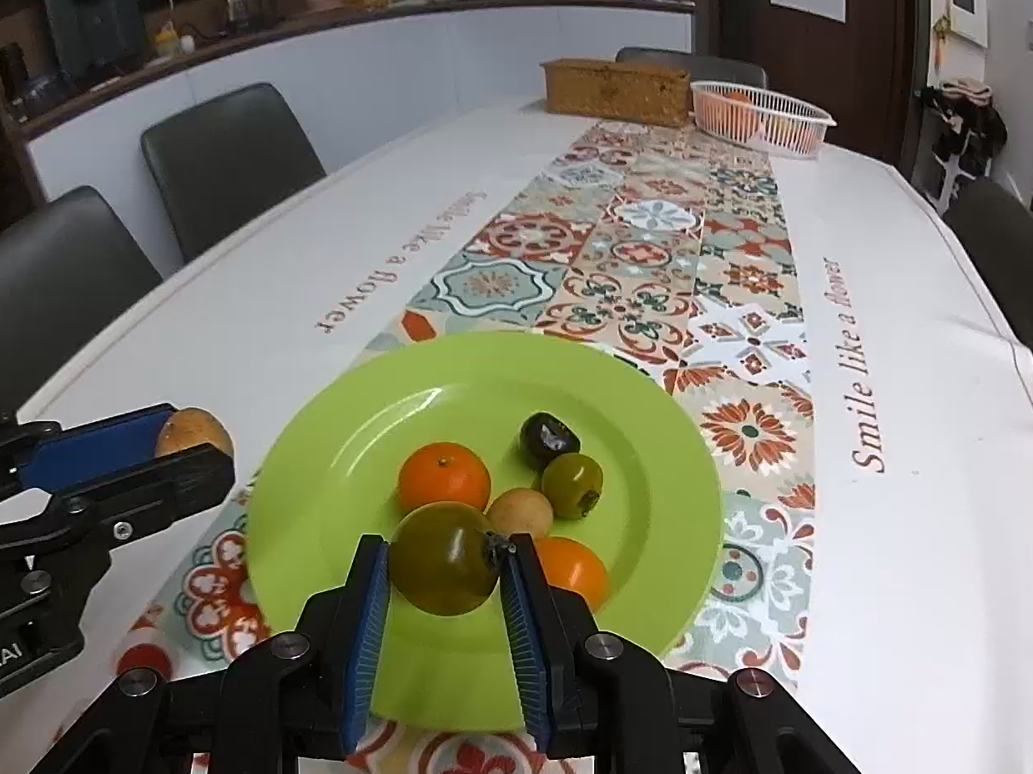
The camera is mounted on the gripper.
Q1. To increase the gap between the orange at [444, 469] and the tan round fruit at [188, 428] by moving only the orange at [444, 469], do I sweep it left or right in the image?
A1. right

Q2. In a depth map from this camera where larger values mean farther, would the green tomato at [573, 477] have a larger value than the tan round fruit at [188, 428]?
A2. yes

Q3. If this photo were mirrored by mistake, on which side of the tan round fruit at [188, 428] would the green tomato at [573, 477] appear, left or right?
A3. left

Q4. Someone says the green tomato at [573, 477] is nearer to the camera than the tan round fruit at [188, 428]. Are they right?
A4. no

